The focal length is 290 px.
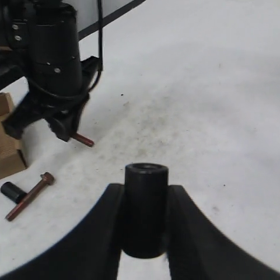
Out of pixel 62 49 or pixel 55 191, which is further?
pixel 55 191

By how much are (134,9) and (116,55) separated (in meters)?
0.253

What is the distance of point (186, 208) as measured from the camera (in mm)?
95

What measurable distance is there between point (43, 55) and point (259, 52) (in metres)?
0.458

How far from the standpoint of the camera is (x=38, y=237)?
350 millimetres

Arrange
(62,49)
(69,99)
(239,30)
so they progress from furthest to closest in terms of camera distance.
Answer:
(239,30) > (69,99) > (62,49)

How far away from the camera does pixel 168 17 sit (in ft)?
2.426

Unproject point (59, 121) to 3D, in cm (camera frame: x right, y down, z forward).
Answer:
(-10.2, -2.3, 36.6)

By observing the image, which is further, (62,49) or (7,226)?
(7,226)

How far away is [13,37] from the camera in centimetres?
28.2

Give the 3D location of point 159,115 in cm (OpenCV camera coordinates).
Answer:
(3.3, -4.2, 48.2)

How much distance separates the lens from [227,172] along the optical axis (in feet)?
1.276

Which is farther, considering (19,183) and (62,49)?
(19,183)

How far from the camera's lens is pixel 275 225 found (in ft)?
1.092

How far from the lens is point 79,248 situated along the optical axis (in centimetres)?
7.2

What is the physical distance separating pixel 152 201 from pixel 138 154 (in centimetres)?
31.6

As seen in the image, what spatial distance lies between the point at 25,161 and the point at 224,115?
1.030ft

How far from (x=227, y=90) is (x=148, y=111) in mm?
149

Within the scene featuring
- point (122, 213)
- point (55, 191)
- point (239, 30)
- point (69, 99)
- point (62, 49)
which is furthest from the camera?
point (239, 30)

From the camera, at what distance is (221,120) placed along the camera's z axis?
0.459 metres

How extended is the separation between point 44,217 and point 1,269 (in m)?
0.069

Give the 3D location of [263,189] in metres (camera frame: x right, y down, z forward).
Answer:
(0.156, 0.062, 0.367)

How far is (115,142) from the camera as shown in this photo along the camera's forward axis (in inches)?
17.62
